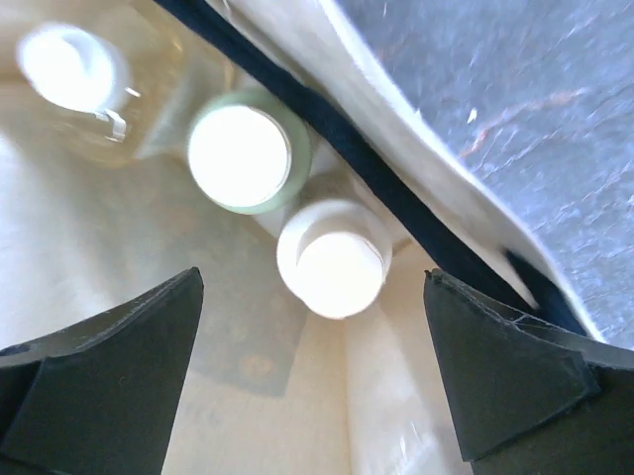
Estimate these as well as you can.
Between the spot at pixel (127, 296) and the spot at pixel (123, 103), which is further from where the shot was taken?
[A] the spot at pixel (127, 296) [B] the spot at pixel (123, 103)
A
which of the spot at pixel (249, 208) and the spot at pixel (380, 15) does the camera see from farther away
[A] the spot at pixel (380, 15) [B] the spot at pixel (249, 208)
A
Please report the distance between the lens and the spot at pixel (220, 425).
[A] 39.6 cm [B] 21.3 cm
B
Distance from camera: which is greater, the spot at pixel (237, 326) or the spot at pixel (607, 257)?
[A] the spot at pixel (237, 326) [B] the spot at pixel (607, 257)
B
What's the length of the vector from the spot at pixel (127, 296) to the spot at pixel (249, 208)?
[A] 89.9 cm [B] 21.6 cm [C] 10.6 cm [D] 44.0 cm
C
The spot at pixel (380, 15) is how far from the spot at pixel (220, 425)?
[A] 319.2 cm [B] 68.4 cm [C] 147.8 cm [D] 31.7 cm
D
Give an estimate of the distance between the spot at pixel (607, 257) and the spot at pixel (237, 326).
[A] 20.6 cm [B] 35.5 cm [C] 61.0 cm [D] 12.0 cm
B
